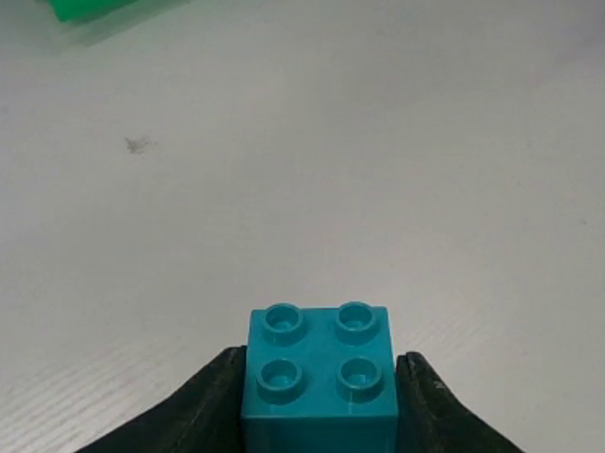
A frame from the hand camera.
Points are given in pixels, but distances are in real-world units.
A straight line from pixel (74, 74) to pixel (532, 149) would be 12.7 in long.
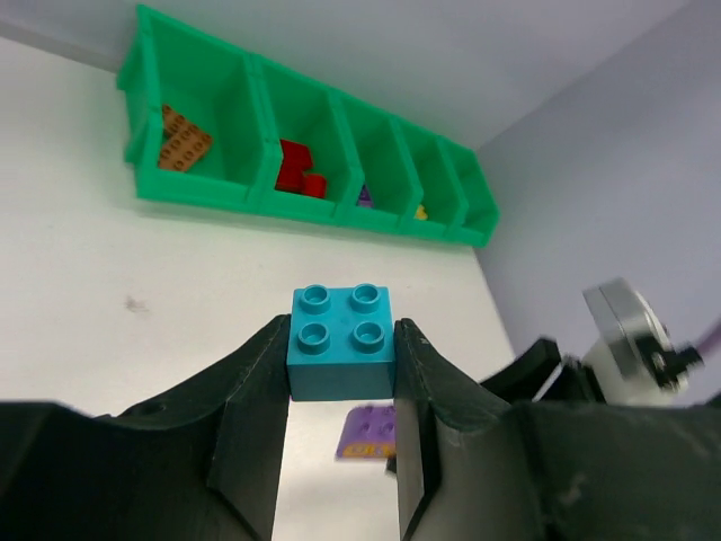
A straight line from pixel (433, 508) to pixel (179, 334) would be 14.0 in long.
